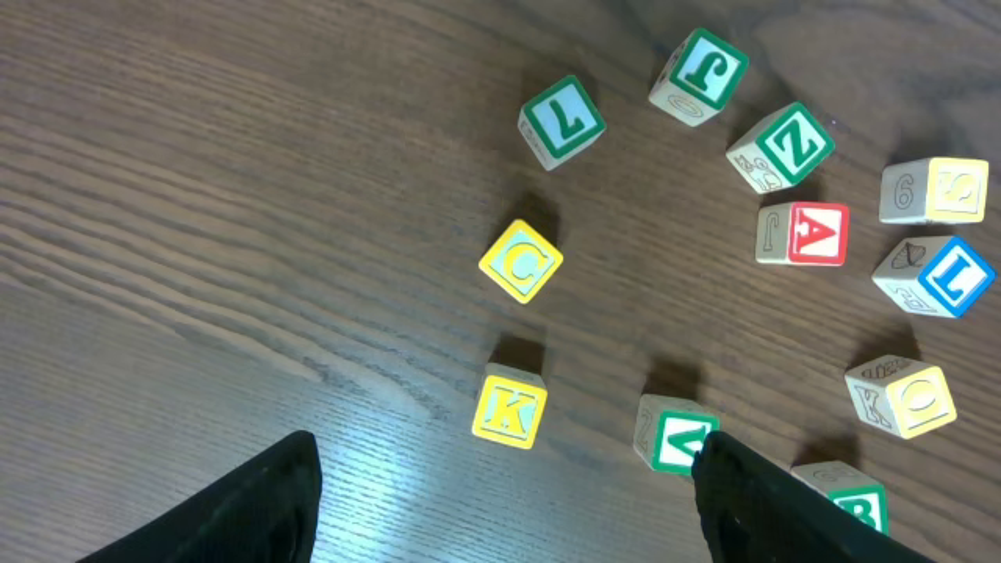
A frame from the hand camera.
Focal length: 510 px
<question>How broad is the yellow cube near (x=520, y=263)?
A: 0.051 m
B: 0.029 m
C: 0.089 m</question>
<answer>B</answer>
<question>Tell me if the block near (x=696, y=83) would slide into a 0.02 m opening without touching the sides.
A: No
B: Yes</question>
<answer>A</answer>
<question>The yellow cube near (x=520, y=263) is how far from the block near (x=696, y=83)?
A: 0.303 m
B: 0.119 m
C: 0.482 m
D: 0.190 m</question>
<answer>B</answer>
